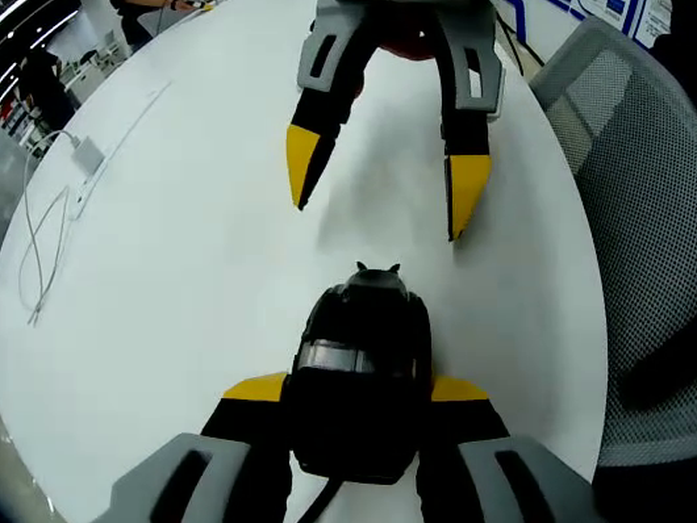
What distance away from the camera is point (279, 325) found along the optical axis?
167mm

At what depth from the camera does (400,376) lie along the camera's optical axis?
2.88 inches

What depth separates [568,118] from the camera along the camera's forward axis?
22.2 centimetres

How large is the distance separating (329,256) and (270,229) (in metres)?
0.050

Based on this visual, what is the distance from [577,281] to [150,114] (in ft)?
1.840

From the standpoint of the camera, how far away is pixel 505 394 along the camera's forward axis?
5.60 inches

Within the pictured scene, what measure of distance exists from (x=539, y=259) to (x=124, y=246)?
1.193ft

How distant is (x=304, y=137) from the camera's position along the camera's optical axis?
14.3 centimetres

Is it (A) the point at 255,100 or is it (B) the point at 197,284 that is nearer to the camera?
(B) the point at 197,284

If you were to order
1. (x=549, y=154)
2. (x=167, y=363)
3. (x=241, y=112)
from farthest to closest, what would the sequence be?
(x=241, y=112), (x=549, y=154), (x=167, y=363)

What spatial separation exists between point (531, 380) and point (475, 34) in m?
0.208

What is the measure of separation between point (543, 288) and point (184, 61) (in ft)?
2.234

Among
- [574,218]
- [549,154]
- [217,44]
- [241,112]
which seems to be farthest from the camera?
[217,44]

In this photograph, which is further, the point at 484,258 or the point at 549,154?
the point at 549,154

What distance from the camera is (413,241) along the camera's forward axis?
186 mm

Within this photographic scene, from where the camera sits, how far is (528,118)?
232mm

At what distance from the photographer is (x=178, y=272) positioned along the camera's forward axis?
18.8cm

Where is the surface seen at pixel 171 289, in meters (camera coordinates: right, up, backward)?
(-0.136, -0.023, -0.182)

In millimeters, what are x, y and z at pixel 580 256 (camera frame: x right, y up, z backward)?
(191, 1, -171)

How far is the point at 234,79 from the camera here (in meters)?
0.302

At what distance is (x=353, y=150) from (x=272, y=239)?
10.1 centimetres

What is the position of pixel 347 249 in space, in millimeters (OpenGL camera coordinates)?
(-1, 8, -184)

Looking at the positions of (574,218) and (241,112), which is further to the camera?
(241,112)
